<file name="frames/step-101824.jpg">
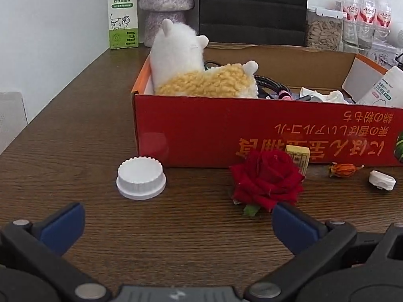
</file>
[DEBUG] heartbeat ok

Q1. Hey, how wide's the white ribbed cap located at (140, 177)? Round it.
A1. 0.04 meters.

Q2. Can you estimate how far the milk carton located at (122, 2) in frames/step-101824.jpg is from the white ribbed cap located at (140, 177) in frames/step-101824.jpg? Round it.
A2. 0.56 meters.

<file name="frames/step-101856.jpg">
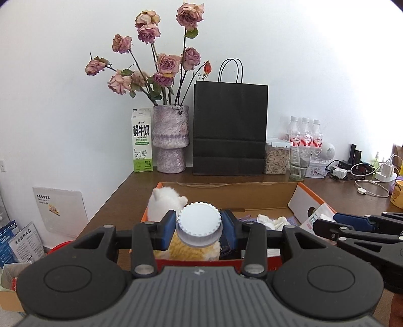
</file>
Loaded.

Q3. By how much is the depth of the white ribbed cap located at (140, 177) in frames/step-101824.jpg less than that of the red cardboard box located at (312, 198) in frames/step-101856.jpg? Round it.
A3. 0.11 meters.

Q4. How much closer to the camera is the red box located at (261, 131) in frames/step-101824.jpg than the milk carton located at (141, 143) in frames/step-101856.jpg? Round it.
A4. 0.41 meters.

